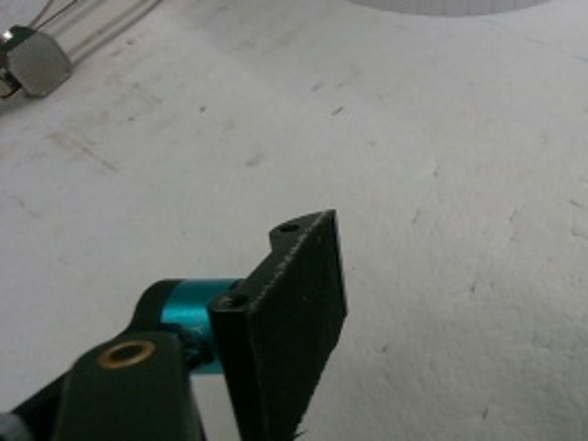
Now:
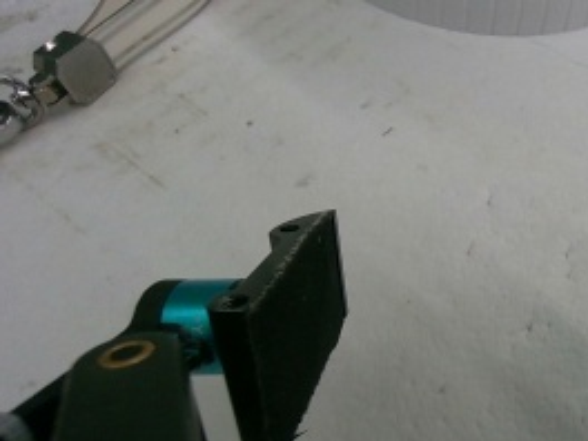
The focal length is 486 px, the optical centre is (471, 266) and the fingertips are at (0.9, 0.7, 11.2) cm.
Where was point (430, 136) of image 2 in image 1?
[379, 114]
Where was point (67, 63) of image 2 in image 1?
[19, 56]
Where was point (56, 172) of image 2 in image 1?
[11, 161]
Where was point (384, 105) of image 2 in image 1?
[334, 86]
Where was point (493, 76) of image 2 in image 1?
[443, 55]
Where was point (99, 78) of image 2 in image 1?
[54, 71]
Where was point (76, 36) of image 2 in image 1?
[27, 30]
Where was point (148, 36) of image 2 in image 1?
[103, 30]
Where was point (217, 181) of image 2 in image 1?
[169, 164]
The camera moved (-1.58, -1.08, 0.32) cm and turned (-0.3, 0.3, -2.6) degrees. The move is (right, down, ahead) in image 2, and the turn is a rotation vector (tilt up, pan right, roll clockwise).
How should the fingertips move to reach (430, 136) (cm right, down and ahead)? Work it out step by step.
Match in image 1: (379, 114)
Lens distortion: small
With the camera's turn undone = (379, 114) rotated by (0.3, -0.3, 2.6) degrees = (383, 107)
Parallax in x = 383 - 430 = -47 px
Pixels from centre = 383 - 471 = -88 px
Depth = (focal length * move right - pixels from centre * move ahead) / parallax = (486 * (-1.58) - (-88) * 0.32) / (-47) = (-767.88 - (-28.16)) / (-47) = -739.72 / (-47) = 15.7 cm
Right of the camera = (x - centre x) * depth / focal length = (430 - 471) * 15.7 / 486 = -1.3 cm
Down from the camera = (y - centre y) * depth / focal length = (136 - 266) * 15.7 / 486 = -4.2 cm
Offset = (right, down, depth) - fingertips = (-1.3, -4.2, 15.7) - (0.9, 0.7, 11.2) = (-2.2, -4.9, 4.5) cm
If I closed now, would that point be between the fingertips? no
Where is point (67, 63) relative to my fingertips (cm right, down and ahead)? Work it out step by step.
Match in image 1: (19, 56)
Lens distortion: small
With the camera's turn undone = (19, 56) rotated by (0.3, -0.3, 2.6) degrees = (23, 31)
Parallax in x = 23 - 67 = -44 px
Pixels from centre = 23 - 471 = -448 px
Depth = (focal length * move right - pixels from centre * move ahead) / parallax = (486 * (-1.58) - (-448) * 0.32) / (-44) = (-767.88 - (-143.36)) / (-44) = -624.52 / (-44) = 14.2 cm
Right of the camera = (x - centre x) * depth / focal length = (67 - 471) * 14.2 / 486 = -11.8 cm
Down from the camera = (y - centre y) * depth / focal length = (63 - 266) * 14.2 / 486 = -5.9 cm
Offset = (right, down, depth) - fingertips = (-11.8, -5.9, 14.2) - (0.9, 0.7, 11.2) = (-12.7, -6.6, 3.0) cm
If I closed now, would that point be between the fingertips? no
